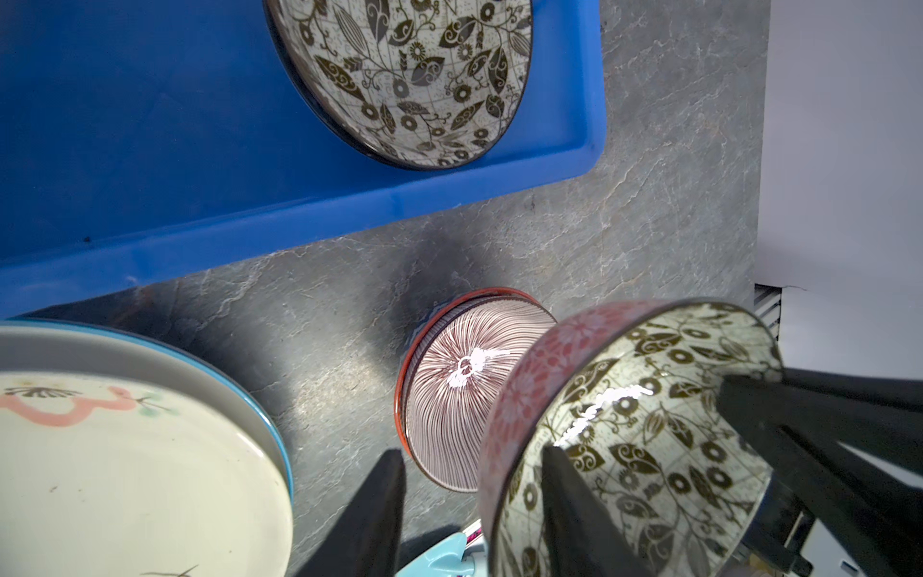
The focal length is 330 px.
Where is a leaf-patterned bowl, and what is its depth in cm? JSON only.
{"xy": [408, 73], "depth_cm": 17.6}
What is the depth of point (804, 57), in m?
0.351
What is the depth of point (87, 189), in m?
0.148
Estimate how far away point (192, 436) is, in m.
0.151
